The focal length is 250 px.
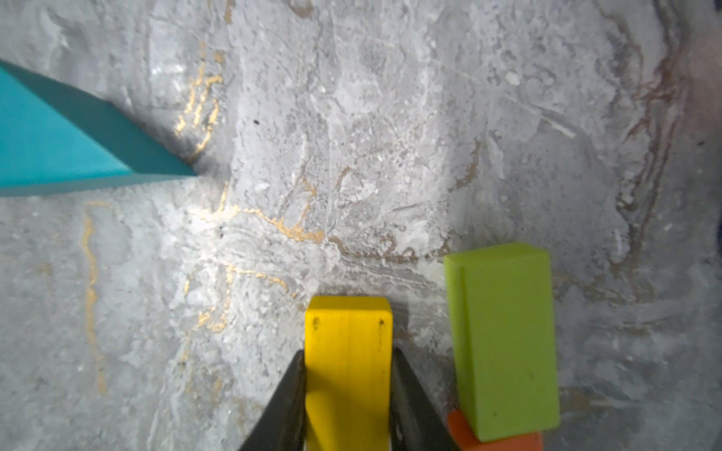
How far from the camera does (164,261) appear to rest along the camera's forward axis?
9.0cm

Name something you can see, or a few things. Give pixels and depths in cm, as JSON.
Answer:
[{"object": "yellow block", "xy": [348, 324], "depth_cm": 7.9}, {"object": "orange block", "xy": [461, 433], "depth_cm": 9.4}]

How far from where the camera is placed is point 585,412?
0.11 meters

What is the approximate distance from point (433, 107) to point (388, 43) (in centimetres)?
2.5

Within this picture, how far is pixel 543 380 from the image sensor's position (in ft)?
0.29

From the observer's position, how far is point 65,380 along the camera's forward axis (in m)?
0.09

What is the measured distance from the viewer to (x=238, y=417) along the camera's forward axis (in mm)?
99

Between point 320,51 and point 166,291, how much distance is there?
9.6cm

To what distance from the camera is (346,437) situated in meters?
0.08

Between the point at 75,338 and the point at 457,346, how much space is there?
14.0 centimetres

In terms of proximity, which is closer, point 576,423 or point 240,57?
point 240,57

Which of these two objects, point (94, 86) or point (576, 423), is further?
point (576, 423)

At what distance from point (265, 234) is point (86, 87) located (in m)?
0.07

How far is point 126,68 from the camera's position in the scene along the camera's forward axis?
0.08 metres

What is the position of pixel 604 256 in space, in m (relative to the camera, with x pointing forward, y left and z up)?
(0.100, -0.101, -0.013)

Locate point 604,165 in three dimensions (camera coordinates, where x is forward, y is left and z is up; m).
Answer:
(0.095, -0.096, 0.019)

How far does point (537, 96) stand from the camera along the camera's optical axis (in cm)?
9.1
